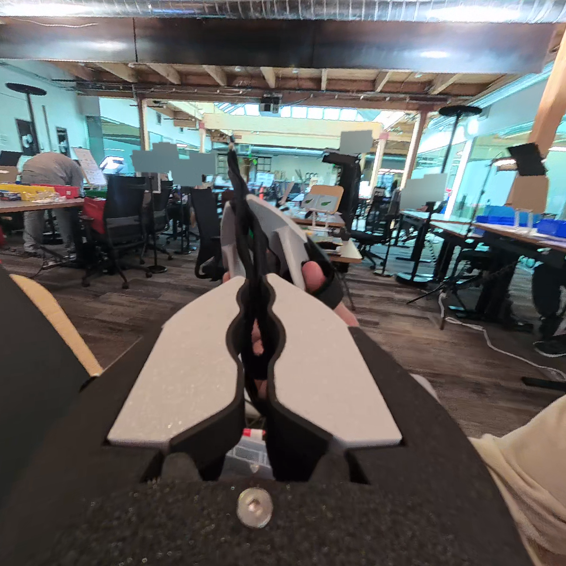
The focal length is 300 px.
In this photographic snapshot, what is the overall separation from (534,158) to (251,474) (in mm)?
2536

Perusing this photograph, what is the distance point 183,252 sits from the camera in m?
4.267

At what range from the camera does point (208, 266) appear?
2223 millimetres

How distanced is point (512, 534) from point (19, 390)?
1.228ft

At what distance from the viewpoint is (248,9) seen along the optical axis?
3194 mm

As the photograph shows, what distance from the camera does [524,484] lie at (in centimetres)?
34.4

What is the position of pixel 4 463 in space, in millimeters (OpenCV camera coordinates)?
(-247, 160, 231)

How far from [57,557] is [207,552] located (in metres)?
0.022

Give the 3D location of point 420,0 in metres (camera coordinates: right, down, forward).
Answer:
(1.226, -2.565, 3.033)

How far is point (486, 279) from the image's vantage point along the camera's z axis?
110.26 inches

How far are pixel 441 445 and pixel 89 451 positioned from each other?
0.239 feet

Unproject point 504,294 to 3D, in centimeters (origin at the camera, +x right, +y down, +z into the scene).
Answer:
(195.4, 13.0, 284.0)

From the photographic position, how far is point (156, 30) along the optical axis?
148.28 inches

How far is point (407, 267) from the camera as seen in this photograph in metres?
4.787

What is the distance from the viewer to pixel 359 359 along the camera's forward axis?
0.274 ft

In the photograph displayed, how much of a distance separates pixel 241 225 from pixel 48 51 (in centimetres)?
575.5

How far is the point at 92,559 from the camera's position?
0.038 m

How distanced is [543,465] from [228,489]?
17.89 inches
